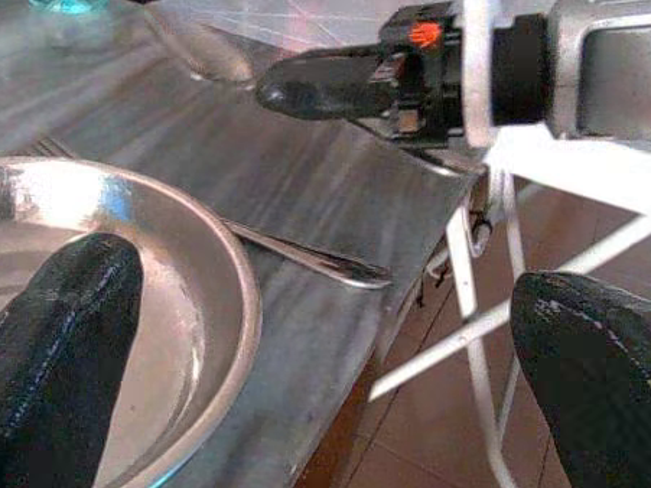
Q1. camera to point (67, 461) distance pls
Answer in a sentence.
A1. The range from the camera to point (67, 461) is 7.0 cm.

Q2. How far is it from point (416, 173) over to point (287, 417)? Answer in a sentence.
A2. The 3D distance between point (416, 173) and point (287, 417) comes to 19.4 cm.

Q3. Would you say point (364, 257) sits under 10 cm away from the camera?
A3. no

Q4. Given 71 cm, is point (416, 173) nearer the camera than that?
A4. yes

Q5. Between point (106, 175) and point (287, 417), which is at greater depth? Answer in a sentence.
A5. Checking point (106, 175) against point (287, 417), the farther from the camera turns out to be point (106, 175).

Q6. How far is point (106, 175) to point (114, 394)? Answer in a sentence.
A6. The direct distance between point (106, 175) and point (114, 394) works out to 15.9 cm.

Q7. Please report the distance between the lens and point (632, 340). Answer in a sentence.
A7. Point (632, 340) is at a depth of 7.7 cm.

